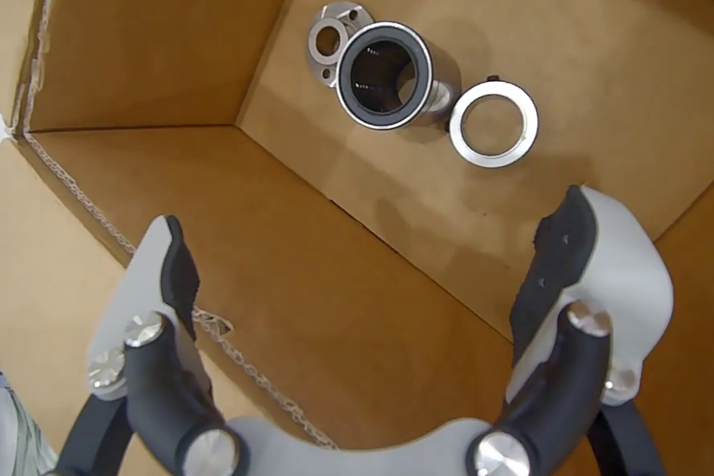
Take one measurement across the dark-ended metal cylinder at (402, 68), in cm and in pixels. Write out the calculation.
Actual size ≈ 4.9 cm
Edge pixels: (373, 129), (419, 36)
Size in pixels = √((419 - 373)² + (129 - 36)²) = 104 px
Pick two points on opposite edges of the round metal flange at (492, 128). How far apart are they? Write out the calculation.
Actual size ≈ 5.1 cm
Edge pixels: (478, 165), (510, 83)
Size in pixels = √((510 - 478)² + (165 - 83)²) = 88 px
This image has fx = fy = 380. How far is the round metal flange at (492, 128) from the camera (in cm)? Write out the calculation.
Distance from the camera = focal length × actual size / size in pixels = 380 × 5.1 / 88 = 22.0 cm
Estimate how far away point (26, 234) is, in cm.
18.4
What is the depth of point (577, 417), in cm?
6.1
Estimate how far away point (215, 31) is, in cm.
24.7
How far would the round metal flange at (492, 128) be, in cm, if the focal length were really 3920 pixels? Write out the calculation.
Distance from the camera = focal length × actual size / size in pixels = 3920 × 5.1 / 88 = 227.2 cm
